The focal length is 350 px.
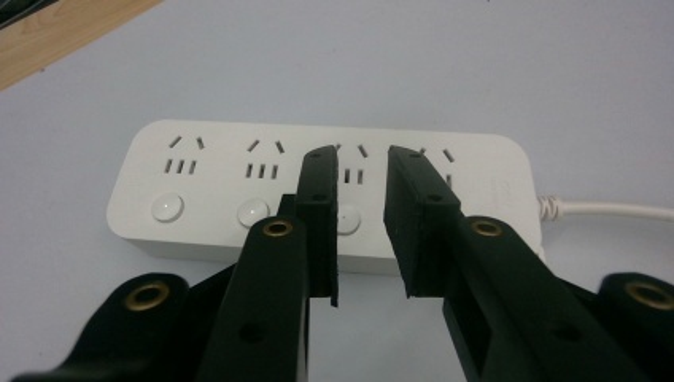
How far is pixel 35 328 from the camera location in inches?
6.79

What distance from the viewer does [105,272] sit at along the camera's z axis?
0.600ft

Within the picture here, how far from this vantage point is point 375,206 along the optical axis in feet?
0.526

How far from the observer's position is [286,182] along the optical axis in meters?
0.167

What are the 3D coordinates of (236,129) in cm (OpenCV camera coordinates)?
(-5.2, -3.2, 18.1)

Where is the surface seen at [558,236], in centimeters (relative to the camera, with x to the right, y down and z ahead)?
(11.8, 2.4, 18.1)

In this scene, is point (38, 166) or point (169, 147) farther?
point (38, 166)

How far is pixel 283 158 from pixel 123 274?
0.351ft

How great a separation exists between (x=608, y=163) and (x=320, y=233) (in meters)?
0.199

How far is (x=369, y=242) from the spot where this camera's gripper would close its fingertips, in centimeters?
4.4

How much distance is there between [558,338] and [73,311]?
0.212 meters

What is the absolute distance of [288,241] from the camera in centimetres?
7.4

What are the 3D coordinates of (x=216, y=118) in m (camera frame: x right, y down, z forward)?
(-0.077, -0.047, 0.224)

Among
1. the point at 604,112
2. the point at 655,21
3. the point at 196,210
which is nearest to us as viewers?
the point at 196,210

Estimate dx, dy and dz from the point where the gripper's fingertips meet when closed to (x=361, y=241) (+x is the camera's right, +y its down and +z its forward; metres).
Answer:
(0.001, 0.016, 0.041)

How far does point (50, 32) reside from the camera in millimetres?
288

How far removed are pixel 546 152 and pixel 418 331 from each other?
0.130 metres

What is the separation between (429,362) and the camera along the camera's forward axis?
0.518ft

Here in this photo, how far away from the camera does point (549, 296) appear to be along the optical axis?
0.058m

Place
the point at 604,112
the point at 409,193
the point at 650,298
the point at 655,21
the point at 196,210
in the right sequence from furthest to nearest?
the point at 655,21
the point at 604,112
the point at 196,210
the point at 409,193
the point at 650,298

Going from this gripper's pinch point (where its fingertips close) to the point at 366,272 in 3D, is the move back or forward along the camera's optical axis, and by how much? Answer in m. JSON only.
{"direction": "forward", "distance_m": 0.061}

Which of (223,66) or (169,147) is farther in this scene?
(223,66)

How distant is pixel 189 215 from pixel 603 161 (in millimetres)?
228

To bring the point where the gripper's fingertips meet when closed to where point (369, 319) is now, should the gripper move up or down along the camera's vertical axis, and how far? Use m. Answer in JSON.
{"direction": "down", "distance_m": 0.056}

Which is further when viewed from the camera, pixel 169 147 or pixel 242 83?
pixel 242 83

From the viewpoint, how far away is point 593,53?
23.3 centimetres

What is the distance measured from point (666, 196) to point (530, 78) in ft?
0.332
